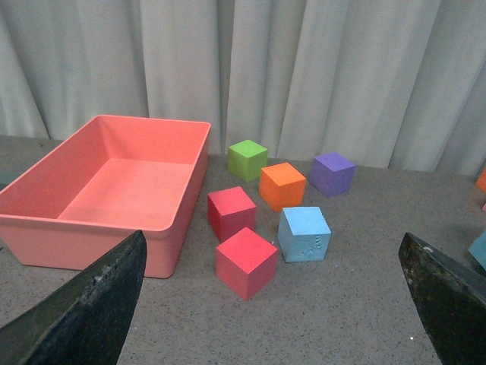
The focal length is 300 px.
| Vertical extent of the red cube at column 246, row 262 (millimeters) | 60 |
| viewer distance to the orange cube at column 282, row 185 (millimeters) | 534 |
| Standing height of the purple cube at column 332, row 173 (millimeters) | 62 |
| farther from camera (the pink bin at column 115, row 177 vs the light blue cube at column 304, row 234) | pink bin |
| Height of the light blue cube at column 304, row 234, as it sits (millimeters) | 61 |
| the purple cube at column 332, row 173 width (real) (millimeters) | 82 |
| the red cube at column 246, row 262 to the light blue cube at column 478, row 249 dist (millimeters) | 382 |
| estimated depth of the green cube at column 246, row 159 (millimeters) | 611 |
